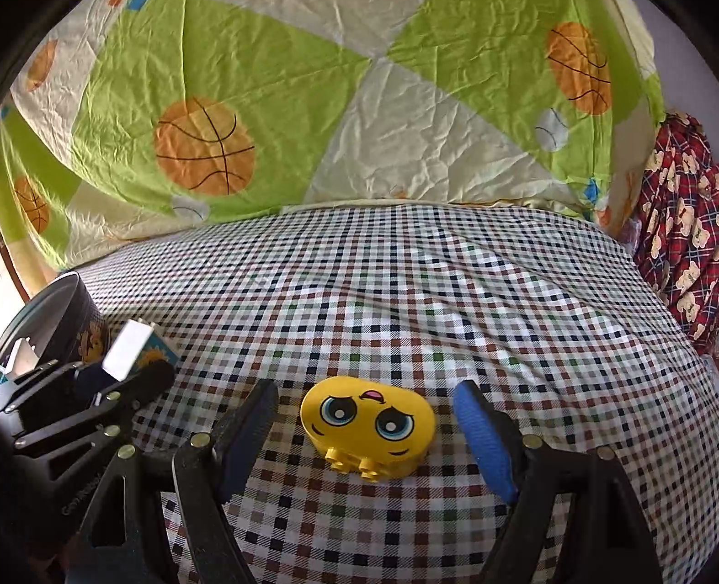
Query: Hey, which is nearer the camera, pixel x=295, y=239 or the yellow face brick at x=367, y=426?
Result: The yellow face brick at x=367, y=426.
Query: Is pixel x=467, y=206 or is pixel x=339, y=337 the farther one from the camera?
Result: Pixel x=467, y=206.
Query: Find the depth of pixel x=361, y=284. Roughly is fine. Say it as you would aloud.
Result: Twenty-five centimetres.
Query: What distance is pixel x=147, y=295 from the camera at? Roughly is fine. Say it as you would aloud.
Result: Twenty-six centimetres.
